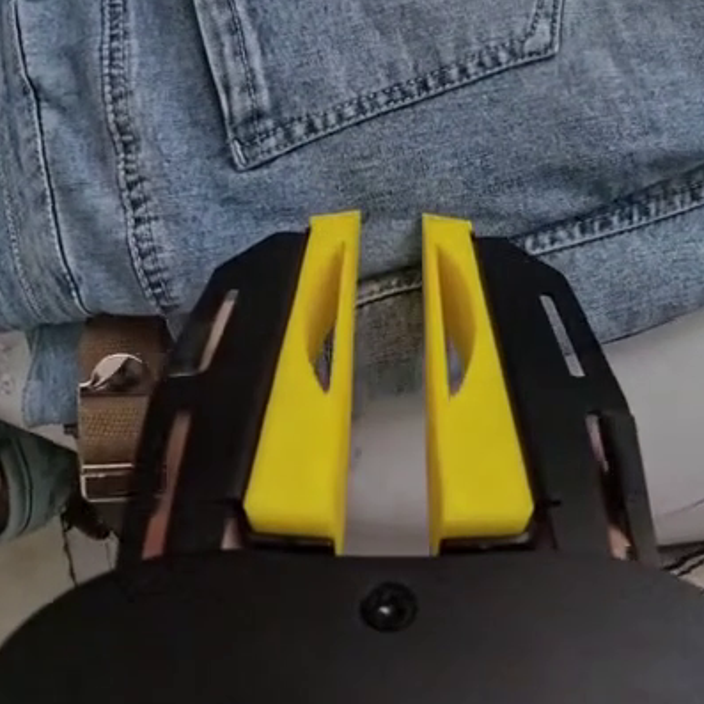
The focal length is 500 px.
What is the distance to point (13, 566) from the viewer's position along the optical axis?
1.48 meters

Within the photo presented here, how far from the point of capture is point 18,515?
34.16 inches

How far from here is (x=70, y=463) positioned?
0.97 meters

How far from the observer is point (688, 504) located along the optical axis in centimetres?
22.6

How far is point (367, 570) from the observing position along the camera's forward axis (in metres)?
0.06

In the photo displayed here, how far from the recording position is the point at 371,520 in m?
0.27

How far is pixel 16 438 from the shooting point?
0.86 meters

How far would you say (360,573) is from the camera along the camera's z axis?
0.198 feet

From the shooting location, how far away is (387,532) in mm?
273
